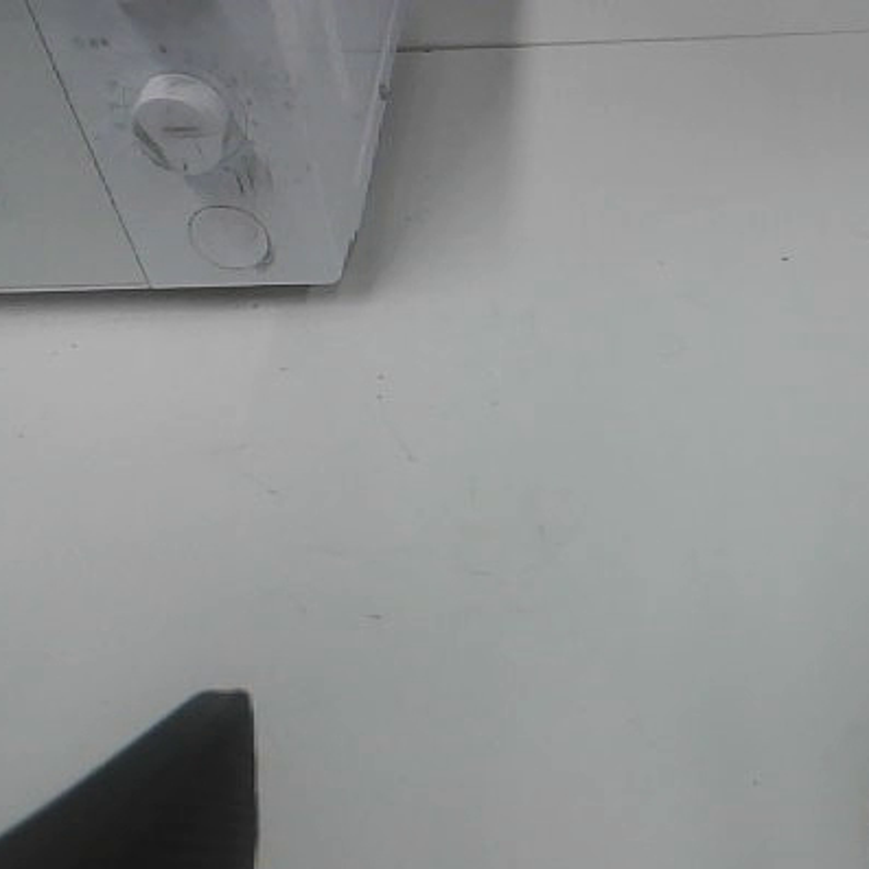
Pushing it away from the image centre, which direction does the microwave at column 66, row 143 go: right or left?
Left
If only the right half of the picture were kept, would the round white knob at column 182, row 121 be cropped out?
Yes
